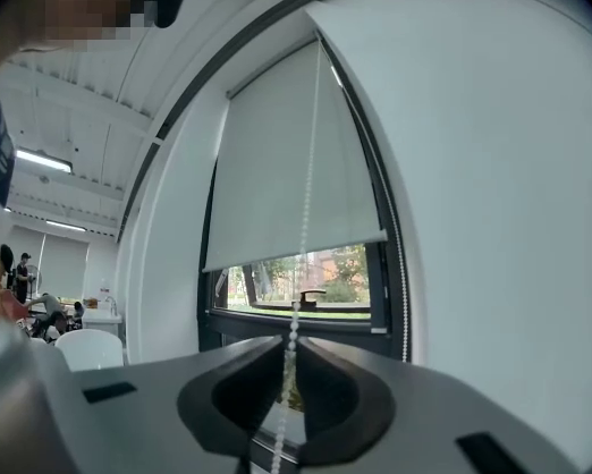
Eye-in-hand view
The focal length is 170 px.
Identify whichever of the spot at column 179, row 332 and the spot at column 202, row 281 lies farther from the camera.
The spot at column 202, row 281 lies farther out.

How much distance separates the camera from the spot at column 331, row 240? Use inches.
That's 16.3 inches.

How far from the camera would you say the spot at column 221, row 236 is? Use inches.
Depth: 27.2 inches.

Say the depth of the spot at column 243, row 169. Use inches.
Its depth is about 28.0 inches.

